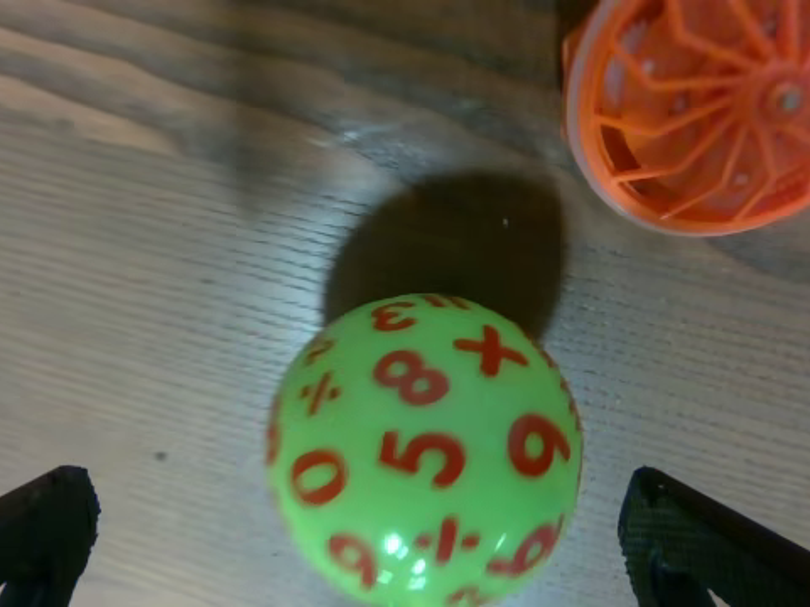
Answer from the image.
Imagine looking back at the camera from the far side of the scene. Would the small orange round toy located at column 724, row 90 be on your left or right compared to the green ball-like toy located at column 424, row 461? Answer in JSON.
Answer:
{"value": "left"}
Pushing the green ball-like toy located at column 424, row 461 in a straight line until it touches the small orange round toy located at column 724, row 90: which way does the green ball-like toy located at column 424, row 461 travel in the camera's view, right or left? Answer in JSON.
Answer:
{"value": "right"}
